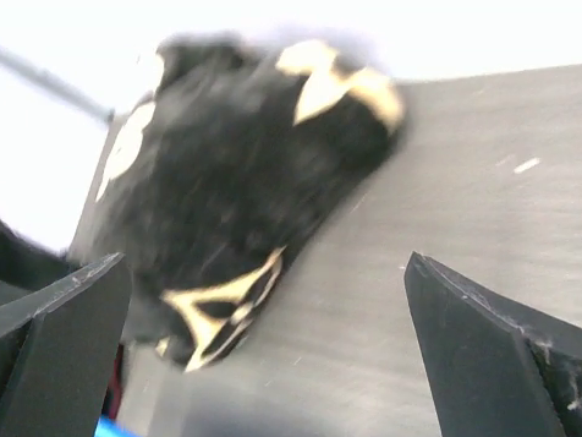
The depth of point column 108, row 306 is 0.130m.
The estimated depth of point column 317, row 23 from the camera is 0.516m.
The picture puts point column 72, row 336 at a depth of 0.108m.
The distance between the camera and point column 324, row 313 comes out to 0.515m.
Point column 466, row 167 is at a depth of 0.482m.
